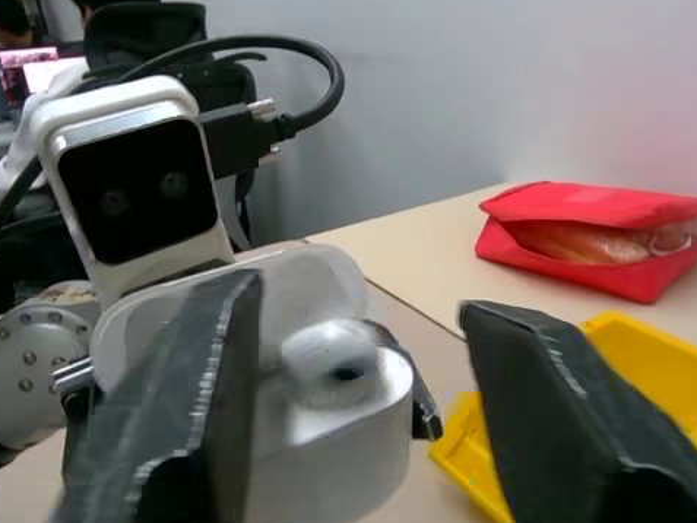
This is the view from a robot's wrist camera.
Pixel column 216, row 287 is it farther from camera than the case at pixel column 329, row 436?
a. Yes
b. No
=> b
